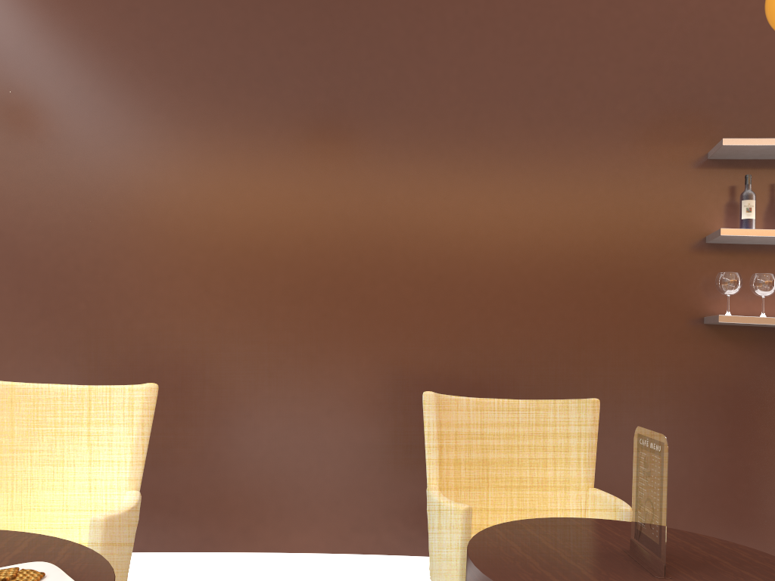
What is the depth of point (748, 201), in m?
3.318
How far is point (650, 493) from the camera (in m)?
1.692
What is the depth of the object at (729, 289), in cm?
334.8
